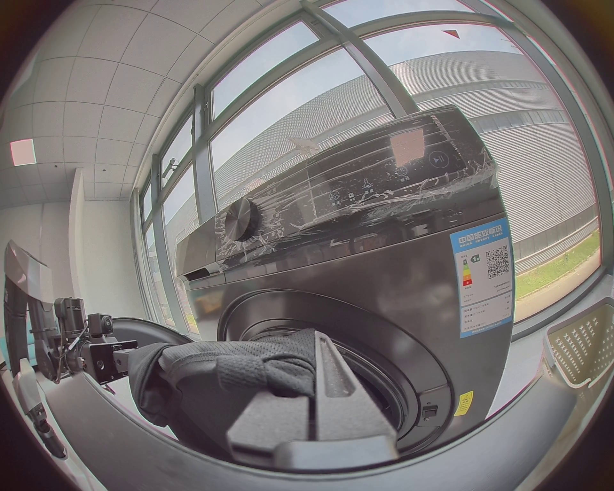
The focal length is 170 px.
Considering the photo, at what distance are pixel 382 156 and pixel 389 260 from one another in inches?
3.97

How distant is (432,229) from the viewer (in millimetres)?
128

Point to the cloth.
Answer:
(243, 370)

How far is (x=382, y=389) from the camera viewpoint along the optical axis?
0.537ft

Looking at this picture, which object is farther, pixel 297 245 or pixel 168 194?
pixel 168 194

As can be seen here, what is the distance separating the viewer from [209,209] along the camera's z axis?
1261 millimetres

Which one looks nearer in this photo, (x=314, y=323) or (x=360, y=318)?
(x=360, y=318)

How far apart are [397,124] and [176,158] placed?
2.572 metres

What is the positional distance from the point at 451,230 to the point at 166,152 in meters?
3.307

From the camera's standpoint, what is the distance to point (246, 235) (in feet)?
0.692

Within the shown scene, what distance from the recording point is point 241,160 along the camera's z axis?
115.8cm

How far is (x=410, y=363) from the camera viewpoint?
0.491 feet

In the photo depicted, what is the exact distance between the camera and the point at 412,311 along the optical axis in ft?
0.468

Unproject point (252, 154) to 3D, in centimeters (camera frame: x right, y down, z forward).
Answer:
(-40.4, -66.9, 110.1)

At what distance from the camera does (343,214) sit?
0.511 ft

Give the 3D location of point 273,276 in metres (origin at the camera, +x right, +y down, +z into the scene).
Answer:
(-0.044, 0.040, 0.211)

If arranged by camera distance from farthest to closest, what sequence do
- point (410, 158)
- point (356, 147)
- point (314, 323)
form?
point (314, 323) → point (356, 147) → point (410, 158)

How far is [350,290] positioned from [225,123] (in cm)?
179.0
